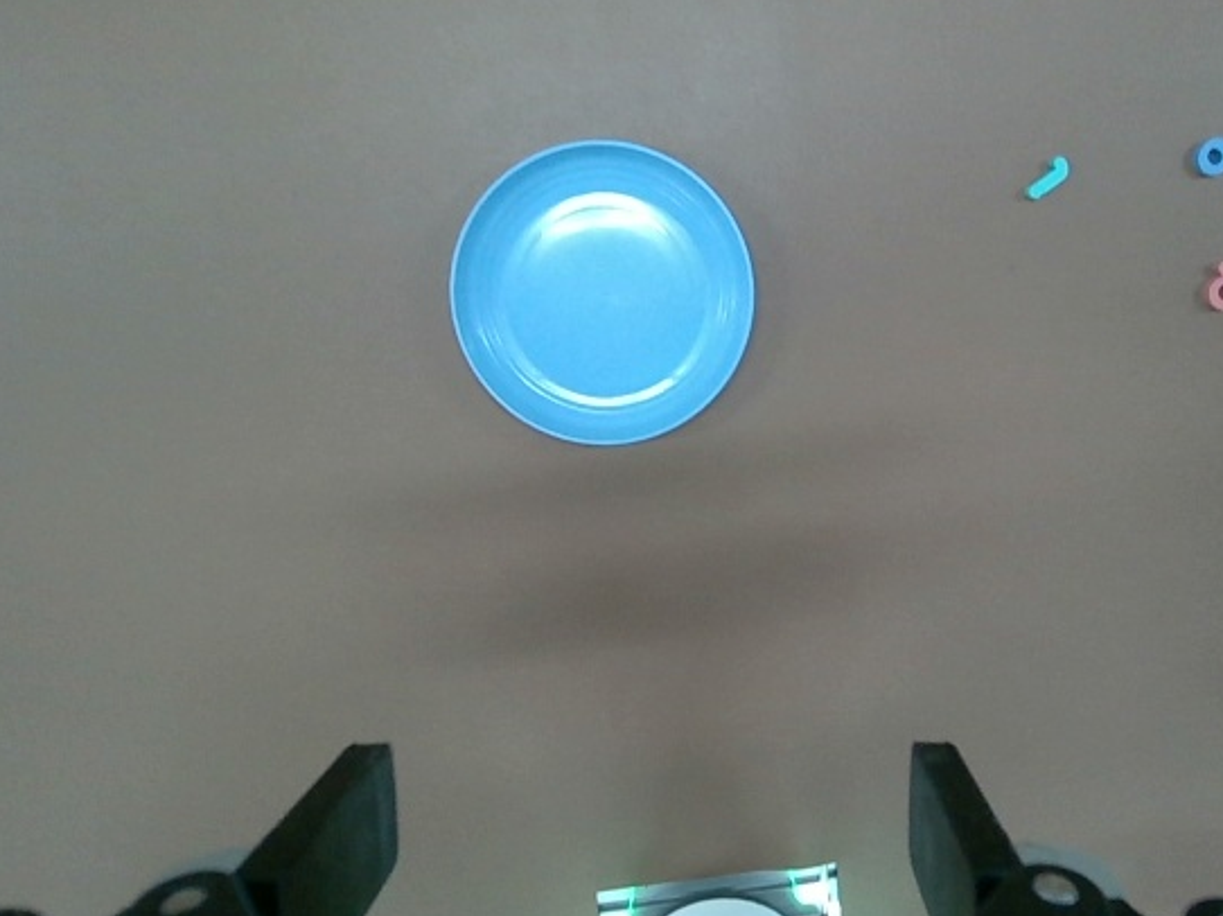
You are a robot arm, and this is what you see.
Hey, how wide's the blue plate at 601,285? (in mm) Roughly is fine. Format: JSON
=> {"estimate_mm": 196}
